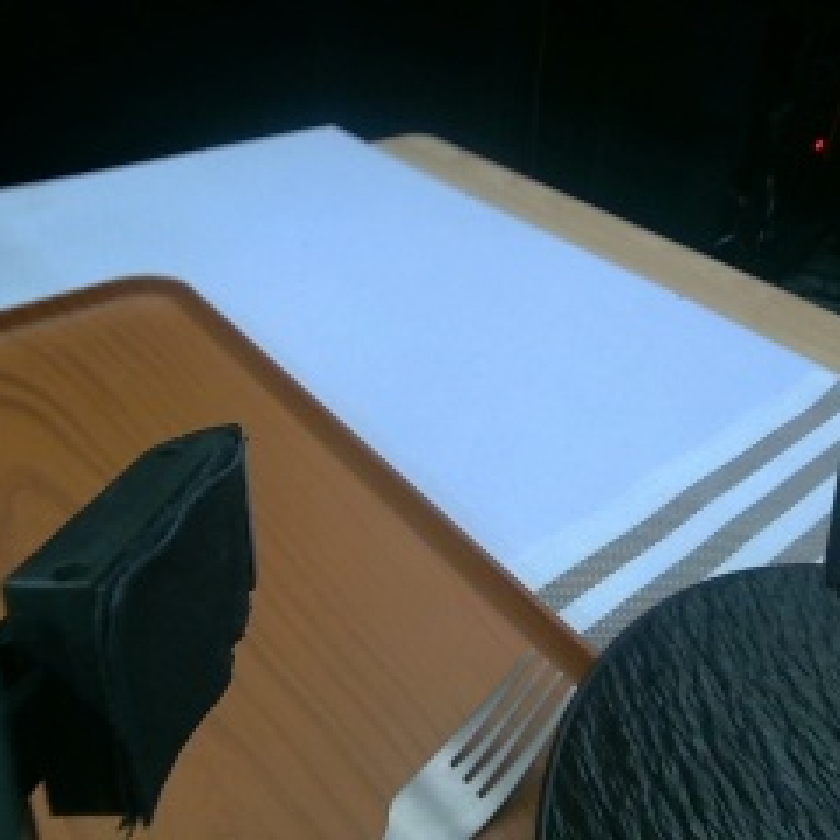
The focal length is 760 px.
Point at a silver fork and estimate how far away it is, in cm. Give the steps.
Pixel: (460, 789)
Edge pixels: (453, 736), (512, 791)
Size in the image = sqrt((512 - 453)^2 + (791 - 736)^2) = 81 px
Real size ≈ 2.3 cm
Depth = focal length * real size / size in the image = 760 * 2.3 / 81 = 21.6 cm
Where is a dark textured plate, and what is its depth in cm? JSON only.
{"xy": [743, 726], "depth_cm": 21.7}
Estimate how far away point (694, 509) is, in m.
0.314
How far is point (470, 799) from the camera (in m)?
0.210
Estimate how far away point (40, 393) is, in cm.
35.3
